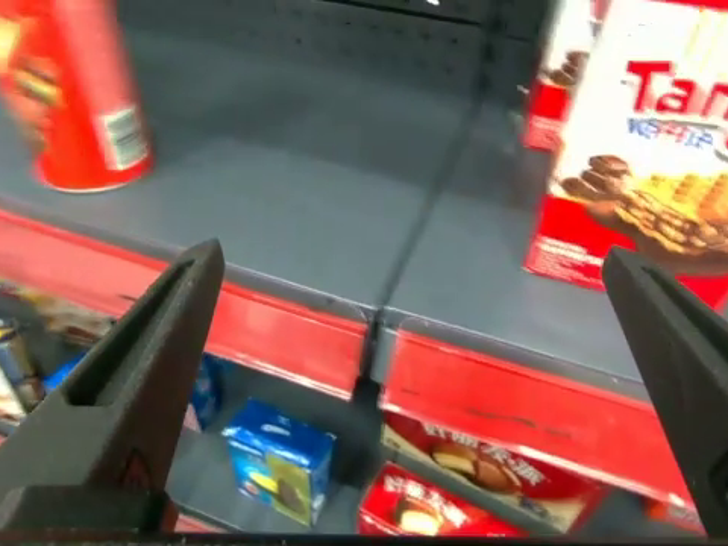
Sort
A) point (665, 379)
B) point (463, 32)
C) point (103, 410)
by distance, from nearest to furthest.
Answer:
1. point (103, 410)
2. point (665, 379)
3. point (463, 32)

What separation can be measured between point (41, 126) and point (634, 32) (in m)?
0.303

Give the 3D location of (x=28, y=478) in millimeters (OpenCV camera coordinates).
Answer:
(-42, 26, 64)

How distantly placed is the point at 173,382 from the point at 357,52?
0.458 meters

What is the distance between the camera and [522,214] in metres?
0.314

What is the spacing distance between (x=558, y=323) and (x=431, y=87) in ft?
0.992

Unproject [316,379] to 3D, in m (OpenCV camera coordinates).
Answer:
(-0.025, 0.055, 0.258)

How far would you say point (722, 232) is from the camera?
0.724ft

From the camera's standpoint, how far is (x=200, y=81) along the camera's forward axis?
445 mm

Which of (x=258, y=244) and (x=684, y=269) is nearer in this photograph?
(x=684, y=269)

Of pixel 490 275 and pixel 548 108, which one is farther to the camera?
pixel 548 108

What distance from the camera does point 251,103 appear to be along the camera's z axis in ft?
1.366

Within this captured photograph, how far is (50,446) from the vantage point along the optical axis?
0.068 meters

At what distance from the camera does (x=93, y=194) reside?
1.011 feet

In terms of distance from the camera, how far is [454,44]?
0.444 meters

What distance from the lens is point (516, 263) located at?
0.278 metres

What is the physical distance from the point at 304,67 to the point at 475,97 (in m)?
0.169

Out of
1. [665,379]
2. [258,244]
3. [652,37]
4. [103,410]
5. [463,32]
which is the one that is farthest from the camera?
[463,32]

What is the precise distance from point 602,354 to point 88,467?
0.721 ft

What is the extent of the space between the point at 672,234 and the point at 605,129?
0.063 metres

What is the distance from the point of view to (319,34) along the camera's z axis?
0.488m

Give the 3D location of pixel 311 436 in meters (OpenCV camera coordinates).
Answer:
(-0.053, 0.168, 0.510)

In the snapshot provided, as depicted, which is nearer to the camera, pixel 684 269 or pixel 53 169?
pixel 684 269
